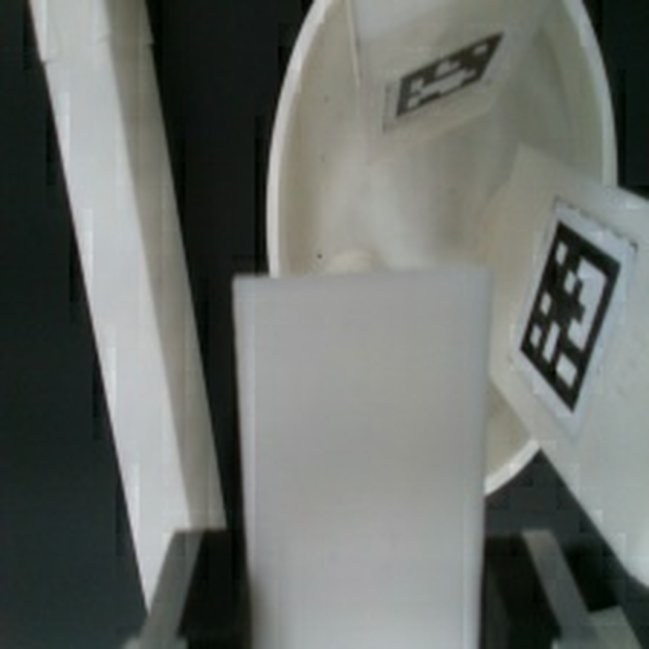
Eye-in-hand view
From the lens, the spot at pixel (276, 56) is about 16 centimeters away.
From the lens, the spot at pixel (24, 395) is about 18 centimeters away.
From the lens, the spot at pixel (360, 128) is about 16 centimeters away.
From the lens, the spot at pixel (421, 181) is about 16 centimeters away.
From the lens, the spot at pixel (27, 488) is about 19 centimeters away.
From the lens, the spot at pixel (314, 137) is about 16 centimeters away.
The distance from the camera to the spot at pixel (363, 195) is 16 centimeters.
The actual distance between the spot at pixel (360, 128) and the spot at pixel (24, 395) is close to 15 centimeters.
